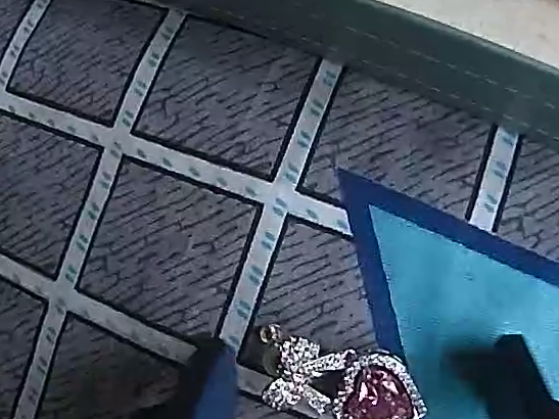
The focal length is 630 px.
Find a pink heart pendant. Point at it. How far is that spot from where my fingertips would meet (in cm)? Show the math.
Where the fingertips would meet: pixel (363, 370), depth ~ 12.9 cm
Pink heart pendant: pixel (350, 389), depth ~ 11.9 cm
Ahead = object depth - fingertip depth = 11.9 - 12.9 = -1.0 cm
Right of the fingertips ~ -0.3 cm
Down from the fingertips ~ 0.1 cm
Total distance = sqrt(ahead**2 + right**2 + down**2) = sqrt((-1.0)**2 + (-0.3)**2 + 0.1**2) = 1.0 cm
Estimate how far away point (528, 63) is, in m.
0.103
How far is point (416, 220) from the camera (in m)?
0.133
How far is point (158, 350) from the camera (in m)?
0.131
